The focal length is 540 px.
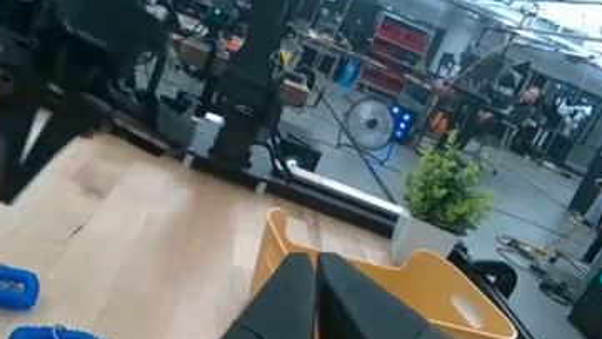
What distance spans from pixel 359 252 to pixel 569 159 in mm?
4681

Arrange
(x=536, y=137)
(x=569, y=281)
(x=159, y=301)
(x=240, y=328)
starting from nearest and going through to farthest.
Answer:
(x=240, y=328) → (x=159, y=301) → (x=569, y=281) → (x=536, y=137)

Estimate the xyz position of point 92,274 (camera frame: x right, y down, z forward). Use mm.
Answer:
(-169, 85, 422)

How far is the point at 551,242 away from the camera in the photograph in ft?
13.562

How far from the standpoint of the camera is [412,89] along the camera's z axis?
480.8 centimetres

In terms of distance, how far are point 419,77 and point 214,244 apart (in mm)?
4453

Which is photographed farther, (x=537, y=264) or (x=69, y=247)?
(x=537, y=264)

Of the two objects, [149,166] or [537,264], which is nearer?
[149,166]

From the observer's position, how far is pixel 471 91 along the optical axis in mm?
4805

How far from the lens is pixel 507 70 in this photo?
4.773 metres

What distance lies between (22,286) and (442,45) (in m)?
4.735

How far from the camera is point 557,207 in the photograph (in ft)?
14.398

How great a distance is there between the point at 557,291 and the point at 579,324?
0.921 feet

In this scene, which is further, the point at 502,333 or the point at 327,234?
the point at 327,234

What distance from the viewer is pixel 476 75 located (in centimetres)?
478.6

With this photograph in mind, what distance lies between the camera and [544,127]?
15.776 ft

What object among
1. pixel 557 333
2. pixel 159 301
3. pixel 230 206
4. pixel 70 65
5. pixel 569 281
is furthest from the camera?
pixel 569 281

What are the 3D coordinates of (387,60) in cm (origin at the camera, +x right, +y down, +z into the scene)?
(72.8, -92.3, 477.3)

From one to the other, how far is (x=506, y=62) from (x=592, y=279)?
2042 millimetres

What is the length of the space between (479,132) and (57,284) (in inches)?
189.34

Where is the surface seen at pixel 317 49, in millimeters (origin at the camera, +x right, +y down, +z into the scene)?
(132, -1038, 4794)

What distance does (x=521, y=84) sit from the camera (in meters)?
4.776

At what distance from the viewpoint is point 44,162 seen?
1.063ft
